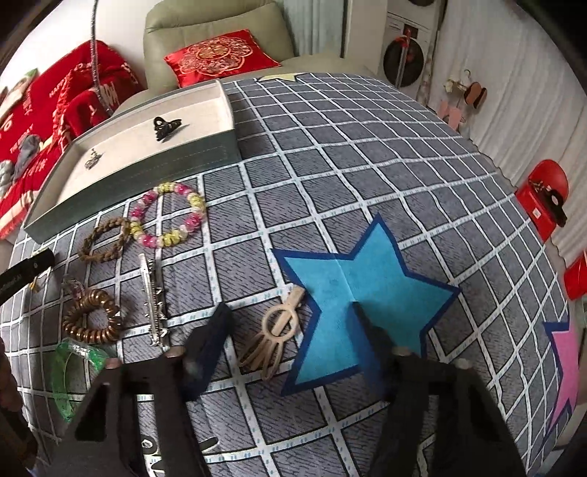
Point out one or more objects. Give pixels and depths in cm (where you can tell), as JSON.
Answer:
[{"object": "tray", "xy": [154, 171], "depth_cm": 16.8}, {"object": "green bangle", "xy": [69, 371]}, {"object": "brown coil hair tie", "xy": [91, 322]}, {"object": "silver hair clip", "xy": [154, 304], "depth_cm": 12.2}, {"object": "pink-and-yellow beaded bracelet", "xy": [169, 216]}, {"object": "braided brown hair tie", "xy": [104, 238]}]

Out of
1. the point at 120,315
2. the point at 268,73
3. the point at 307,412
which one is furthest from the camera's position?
the point at 268,73

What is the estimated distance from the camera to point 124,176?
0.512ft

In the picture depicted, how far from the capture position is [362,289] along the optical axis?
0.433 feet

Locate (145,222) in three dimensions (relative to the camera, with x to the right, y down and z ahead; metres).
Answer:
(-0.118, -0.024, 0.162)

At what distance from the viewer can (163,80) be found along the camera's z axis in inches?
28.61

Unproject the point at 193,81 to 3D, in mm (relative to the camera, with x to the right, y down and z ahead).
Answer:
(-348, -625, 606)

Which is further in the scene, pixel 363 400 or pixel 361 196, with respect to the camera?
pixel 361 196

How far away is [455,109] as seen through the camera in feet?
4.103

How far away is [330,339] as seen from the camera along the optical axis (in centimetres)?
11.7

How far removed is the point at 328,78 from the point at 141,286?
18.82 inches

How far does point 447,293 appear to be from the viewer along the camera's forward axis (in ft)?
0.421

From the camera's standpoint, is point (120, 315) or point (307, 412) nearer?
point (307, 412)

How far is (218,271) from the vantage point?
0.455 feet

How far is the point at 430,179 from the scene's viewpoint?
0.623 ft

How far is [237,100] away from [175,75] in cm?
84.0

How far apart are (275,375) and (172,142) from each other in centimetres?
26.1

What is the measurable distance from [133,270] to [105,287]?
3.0cm
